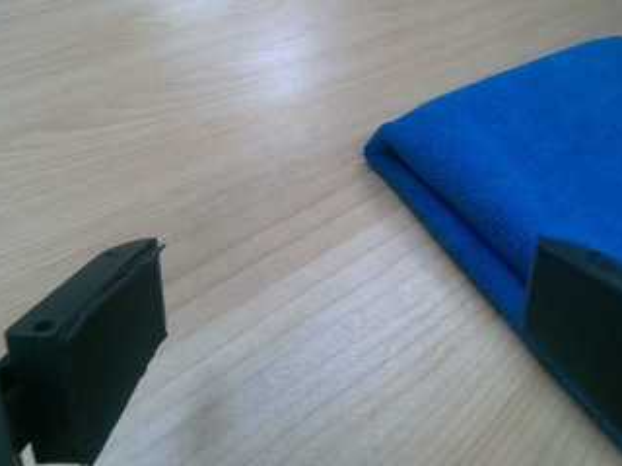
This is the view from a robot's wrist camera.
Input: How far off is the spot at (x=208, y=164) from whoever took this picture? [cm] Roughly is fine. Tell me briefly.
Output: In camera coordinates, the spot at (x=208, y=164) has a depth of 18 cm.
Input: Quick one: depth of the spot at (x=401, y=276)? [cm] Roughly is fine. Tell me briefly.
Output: From where the picture was taken, the spot at (x=401, y=276) is about 16 cm away.
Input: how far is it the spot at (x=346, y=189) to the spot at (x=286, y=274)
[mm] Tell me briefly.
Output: The 3D distance between the spot at (x=346, y=189) and the spot at (x=286, y=274) comes to 48 mm.
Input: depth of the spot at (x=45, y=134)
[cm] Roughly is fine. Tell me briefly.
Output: Along the camera's viewing axis, the spot at (x=45, y=134) is 18 cm out.
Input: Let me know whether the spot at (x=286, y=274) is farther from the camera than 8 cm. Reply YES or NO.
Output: YES
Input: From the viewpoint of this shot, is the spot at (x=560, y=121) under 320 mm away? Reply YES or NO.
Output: YES
